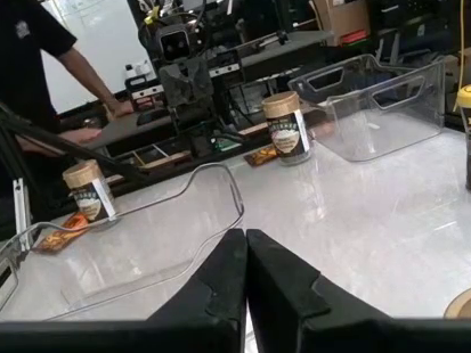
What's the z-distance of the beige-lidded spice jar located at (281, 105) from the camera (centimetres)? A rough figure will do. 59 centimetres
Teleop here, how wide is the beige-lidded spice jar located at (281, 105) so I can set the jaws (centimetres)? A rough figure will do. 6 centimetres
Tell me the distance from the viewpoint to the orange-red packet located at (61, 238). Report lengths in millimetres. 658 millimetres
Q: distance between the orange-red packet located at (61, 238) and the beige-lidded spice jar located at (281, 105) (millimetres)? 443 millimetres
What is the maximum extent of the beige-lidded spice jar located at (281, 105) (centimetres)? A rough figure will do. 12 centimetres
